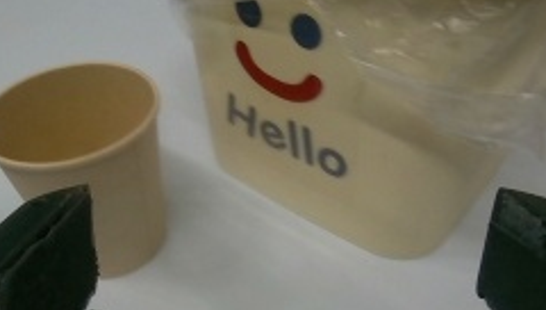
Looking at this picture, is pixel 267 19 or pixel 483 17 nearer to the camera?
pixel 483 17

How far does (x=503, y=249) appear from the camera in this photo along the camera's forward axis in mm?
88

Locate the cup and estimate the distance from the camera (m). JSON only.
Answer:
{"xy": [78, 162], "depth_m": 0.173}

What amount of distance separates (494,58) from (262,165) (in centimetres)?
12.6

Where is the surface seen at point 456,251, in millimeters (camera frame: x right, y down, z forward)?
(88, 47, 242)

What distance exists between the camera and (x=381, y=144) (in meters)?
0.198

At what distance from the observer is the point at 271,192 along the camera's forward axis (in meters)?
0.265

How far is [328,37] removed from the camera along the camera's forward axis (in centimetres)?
18.2

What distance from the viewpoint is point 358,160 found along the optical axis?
209 mm

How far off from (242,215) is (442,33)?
144 millimetres

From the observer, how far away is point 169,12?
44.7 centimetres

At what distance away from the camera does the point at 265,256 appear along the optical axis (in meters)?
0.242

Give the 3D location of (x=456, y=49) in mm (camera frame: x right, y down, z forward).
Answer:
(55, -32, 156)

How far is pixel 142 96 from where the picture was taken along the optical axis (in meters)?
0.221

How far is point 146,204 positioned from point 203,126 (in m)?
0.115

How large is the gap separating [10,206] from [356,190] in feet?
0.631

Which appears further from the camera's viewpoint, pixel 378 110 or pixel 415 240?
pixel 415 240

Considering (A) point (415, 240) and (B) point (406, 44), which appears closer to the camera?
(B) point (406, 44)
